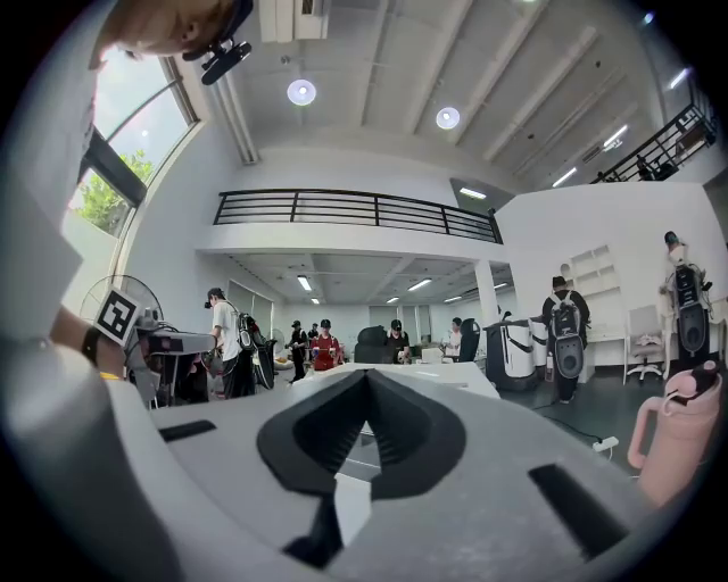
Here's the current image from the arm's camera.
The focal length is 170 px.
> Is the camera closer to the surface at (427,181) than to the surface at (468,323)?
a: Yes b: No
b: No
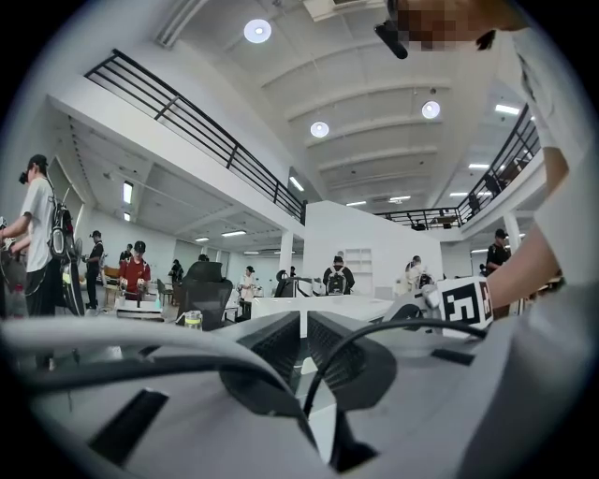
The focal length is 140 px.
> Is the camera closer to the surface at (191,150) than to the surface at (350,236)?
a: Yes b: No
a: Yes
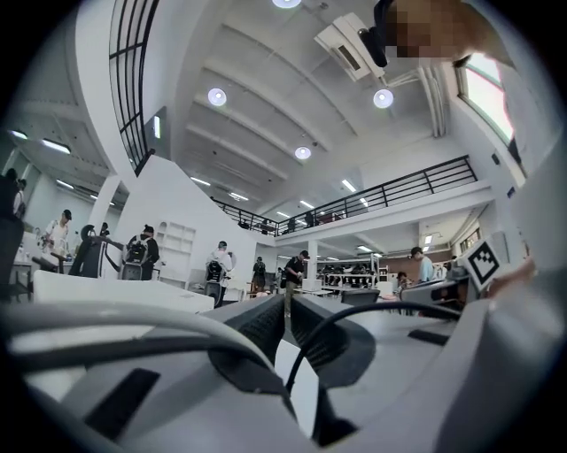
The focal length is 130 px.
> Is the camera closer to the surface at (324,129) than to the surface at (402,179)?
a: No b: Yes
a: No
